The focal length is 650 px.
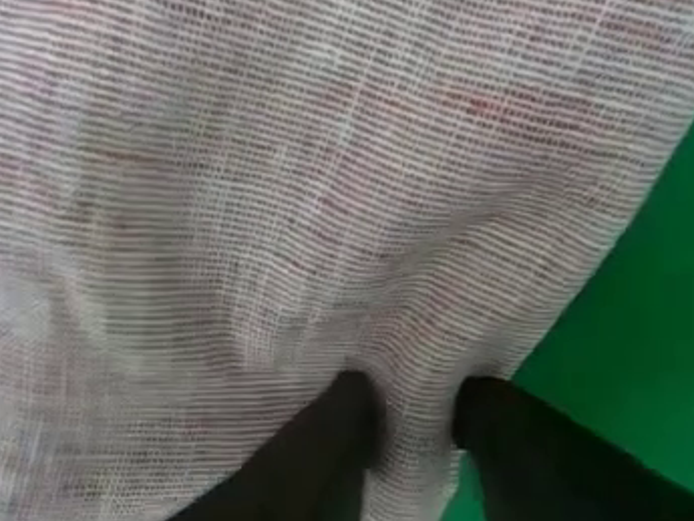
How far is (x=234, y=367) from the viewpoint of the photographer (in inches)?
4.37

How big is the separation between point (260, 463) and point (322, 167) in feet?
0.153

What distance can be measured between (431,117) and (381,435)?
0.052m

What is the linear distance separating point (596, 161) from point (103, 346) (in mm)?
82

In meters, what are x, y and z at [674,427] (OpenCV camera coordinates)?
(0.050, 0.026, 0.099)

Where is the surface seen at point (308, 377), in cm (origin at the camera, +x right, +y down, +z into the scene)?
(-0.7, 2.0, 11.1)

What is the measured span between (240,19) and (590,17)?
0.047 meters

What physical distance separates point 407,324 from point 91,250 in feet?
0.168

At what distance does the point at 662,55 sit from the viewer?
88 mm

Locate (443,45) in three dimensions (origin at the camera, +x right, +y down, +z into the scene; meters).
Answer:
(0.013, -0.030, 0.092)

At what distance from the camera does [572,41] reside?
8.9 cm

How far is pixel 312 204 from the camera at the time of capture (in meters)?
0.102

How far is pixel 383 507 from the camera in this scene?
11.2cm

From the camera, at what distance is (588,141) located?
0.093 meters

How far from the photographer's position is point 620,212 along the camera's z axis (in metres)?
0.097

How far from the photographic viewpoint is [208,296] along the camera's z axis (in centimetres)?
10.8

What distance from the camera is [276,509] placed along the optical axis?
0.061 meters

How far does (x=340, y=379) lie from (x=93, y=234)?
0.145ft
